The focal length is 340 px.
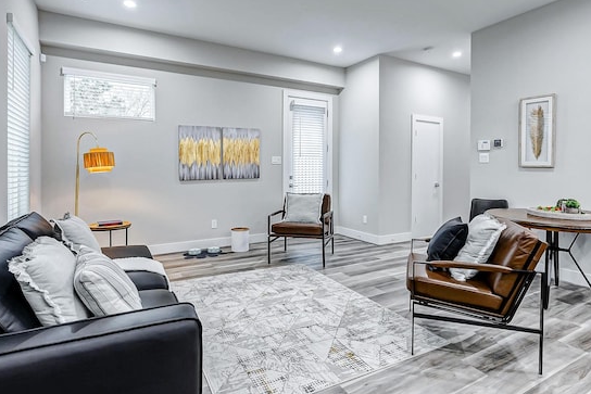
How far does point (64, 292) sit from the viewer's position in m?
1.34

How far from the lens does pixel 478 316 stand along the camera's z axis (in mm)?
2030

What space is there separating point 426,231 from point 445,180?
1.00 meters

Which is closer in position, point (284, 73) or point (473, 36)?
point (473, 36)

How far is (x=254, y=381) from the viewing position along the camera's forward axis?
6.39 ft

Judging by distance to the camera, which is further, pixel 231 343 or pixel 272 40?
pixel 272 40

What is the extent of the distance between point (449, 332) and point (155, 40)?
458cm

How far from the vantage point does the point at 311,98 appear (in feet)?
18.7

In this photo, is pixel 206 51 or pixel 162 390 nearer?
pixel 162 390

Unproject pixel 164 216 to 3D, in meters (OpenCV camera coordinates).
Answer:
(-1.78, 0.26, 4.74)

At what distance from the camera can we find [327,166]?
19.6 feet

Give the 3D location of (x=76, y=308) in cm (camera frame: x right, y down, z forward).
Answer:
(-83, 42, 135)

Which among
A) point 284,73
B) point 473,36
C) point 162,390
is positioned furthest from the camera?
point 284,73

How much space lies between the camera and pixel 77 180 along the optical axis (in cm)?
399

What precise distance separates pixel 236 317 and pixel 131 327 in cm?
163

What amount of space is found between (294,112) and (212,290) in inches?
131

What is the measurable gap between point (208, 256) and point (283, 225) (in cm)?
112

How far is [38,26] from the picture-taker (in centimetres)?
378

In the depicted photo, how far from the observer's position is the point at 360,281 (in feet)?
11.7

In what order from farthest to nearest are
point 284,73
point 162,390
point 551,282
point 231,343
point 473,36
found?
point 284,73 > point 473,36 > point 551,282 > point 231,343 > point 162,390

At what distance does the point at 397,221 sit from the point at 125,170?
13.1 ft

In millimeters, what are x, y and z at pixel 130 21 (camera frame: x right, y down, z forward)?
(-1951, -2096, 4045)

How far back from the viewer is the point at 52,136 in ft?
13.4
